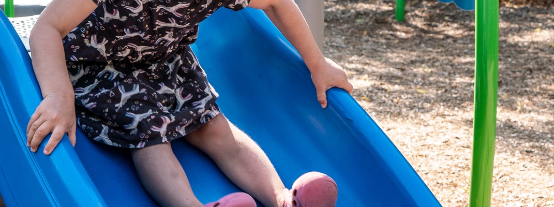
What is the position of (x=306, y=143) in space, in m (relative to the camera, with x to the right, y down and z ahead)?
(0.07, 0.09, 2.36)

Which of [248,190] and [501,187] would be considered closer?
[248,190]

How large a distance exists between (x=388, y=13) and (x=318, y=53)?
557 cm

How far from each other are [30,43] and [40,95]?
0.13 metres

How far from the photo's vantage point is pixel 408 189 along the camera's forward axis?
217 cm

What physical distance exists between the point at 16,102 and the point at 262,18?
2.70 feet

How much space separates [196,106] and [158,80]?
0.11 metres

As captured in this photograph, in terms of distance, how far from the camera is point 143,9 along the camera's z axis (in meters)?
2.16

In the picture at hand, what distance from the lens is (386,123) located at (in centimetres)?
506

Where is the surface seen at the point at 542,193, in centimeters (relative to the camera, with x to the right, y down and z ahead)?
(108, 36, 405)

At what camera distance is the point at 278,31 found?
258 cm

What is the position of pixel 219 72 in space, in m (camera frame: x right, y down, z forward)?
(-0.15, -0.08, 2.57)

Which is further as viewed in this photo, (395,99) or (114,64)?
(395,99)

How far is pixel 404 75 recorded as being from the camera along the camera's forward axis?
6084mm

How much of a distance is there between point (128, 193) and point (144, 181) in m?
0.05

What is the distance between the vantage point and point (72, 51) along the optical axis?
217 cm

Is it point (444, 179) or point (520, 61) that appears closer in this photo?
point (444, 179)

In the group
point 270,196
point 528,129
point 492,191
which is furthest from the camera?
point 528,129

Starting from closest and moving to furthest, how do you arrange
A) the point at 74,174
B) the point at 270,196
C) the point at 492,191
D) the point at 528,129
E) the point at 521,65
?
the point at 74,174 < the point at 270,196 < the point at 492,191 < the point at 528,129 < the point at 521,65

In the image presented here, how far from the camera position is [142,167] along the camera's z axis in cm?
209

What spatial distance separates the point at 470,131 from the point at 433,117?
0.29 meters

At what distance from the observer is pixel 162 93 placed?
7.24ft

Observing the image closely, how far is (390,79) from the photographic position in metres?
5.99
